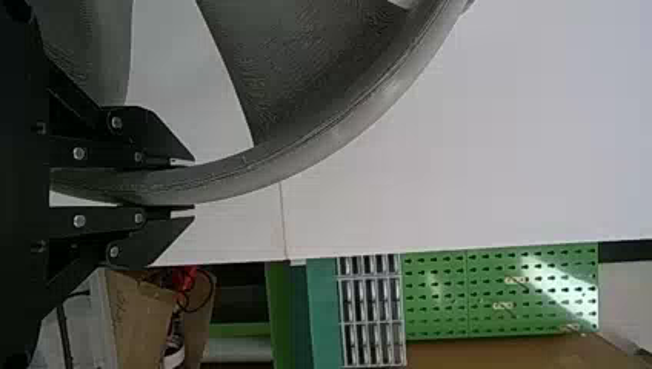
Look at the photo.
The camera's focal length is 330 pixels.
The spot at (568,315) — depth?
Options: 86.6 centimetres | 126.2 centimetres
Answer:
126.2 centimetres
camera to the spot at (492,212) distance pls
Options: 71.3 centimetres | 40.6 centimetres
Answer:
40.6 centimetres
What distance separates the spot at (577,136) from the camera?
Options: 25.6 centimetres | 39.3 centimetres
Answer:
39.3 centimetres
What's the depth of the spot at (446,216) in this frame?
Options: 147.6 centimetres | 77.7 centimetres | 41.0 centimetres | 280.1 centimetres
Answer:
41.0 centimetres
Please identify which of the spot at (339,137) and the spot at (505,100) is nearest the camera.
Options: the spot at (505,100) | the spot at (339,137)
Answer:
the spot at (339,137)
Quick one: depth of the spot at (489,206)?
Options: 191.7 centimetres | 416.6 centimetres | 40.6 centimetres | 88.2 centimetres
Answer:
40.6 centimetres
